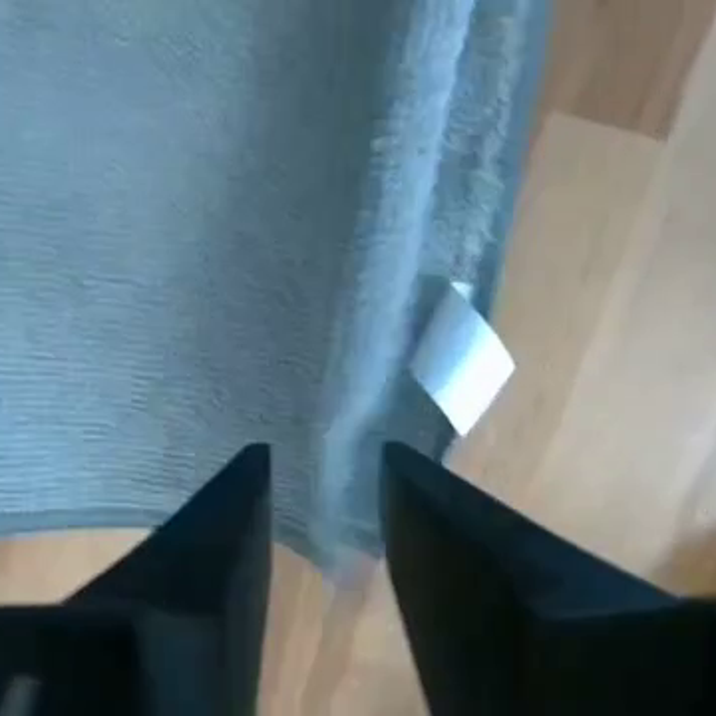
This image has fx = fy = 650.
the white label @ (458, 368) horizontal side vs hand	right
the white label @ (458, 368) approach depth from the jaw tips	4 cm
